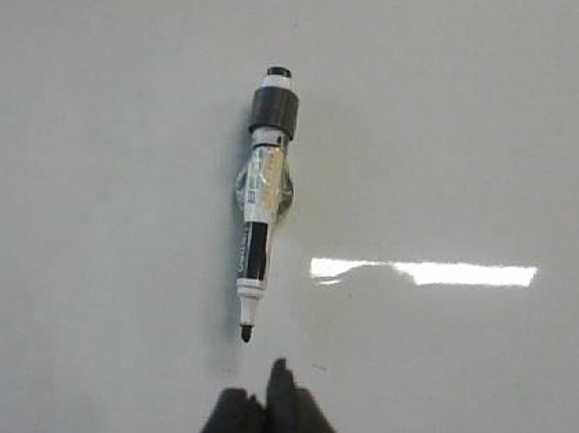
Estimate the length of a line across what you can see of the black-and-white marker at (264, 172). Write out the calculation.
True size ≈ 12.3 cm
Opposite edges: (256, 309), (271, 66)
Size in pixels = √((271 - 256)² + (309 - 66)²) = 243 px
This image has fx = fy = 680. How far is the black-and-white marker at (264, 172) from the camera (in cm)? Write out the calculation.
Distance = focal length · true size / size in pixels = 680 · 12.3 / 243 = 34.4 cm
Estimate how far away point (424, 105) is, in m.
0.365
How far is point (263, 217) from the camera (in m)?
0.333
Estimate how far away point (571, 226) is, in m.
0.360
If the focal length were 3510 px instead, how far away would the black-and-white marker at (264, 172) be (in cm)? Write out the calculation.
Distance = focal length · true size / size in pixels = 3510 · 12.3 / 243 = 177.7 cm
